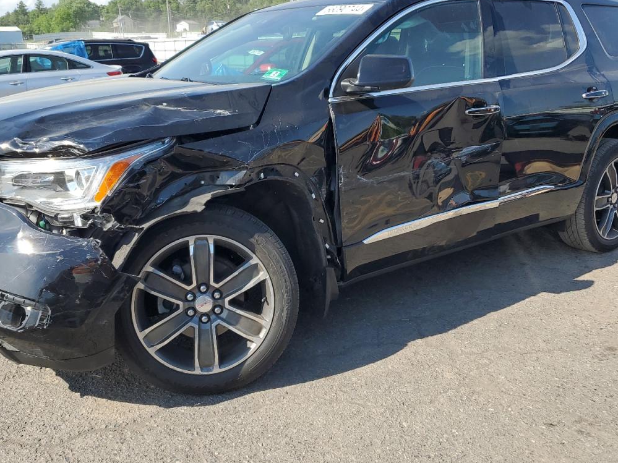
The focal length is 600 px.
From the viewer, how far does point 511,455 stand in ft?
8.04

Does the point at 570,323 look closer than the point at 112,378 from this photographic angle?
No

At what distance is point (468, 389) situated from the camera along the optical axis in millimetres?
2897

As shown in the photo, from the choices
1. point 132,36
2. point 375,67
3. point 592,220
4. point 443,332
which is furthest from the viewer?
point 132,36

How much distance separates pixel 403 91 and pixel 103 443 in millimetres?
2225

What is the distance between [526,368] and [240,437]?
1.51 meters

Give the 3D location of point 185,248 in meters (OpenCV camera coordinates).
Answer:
(-0.55, 0.07, 2.62)

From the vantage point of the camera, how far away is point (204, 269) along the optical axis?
2.66 metres

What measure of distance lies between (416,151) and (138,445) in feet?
6.46

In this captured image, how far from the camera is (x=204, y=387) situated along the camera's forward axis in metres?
2.75

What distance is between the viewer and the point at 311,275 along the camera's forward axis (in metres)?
3.02

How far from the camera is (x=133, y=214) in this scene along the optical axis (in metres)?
2.37

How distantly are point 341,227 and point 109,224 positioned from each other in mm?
1169

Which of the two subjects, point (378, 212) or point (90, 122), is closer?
point (90, 122)

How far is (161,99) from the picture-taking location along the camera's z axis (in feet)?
8.55

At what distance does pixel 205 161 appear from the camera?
8.27 ft

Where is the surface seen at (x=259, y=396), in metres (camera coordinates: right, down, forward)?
(-0.23, 0.77, 2.82)

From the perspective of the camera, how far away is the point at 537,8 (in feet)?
13.3

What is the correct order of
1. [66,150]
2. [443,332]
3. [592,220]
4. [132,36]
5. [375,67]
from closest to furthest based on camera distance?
[66,150]
[375,67]
[443,332]
[592,220]
[132,36]

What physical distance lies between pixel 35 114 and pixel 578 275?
367 cm

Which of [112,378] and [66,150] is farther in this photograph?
[112,378]

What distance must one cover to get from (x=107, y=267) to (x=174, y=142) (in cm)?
57

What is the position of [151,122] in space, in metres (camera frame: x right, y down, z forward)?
(-0.65, -0.45, 2.43)
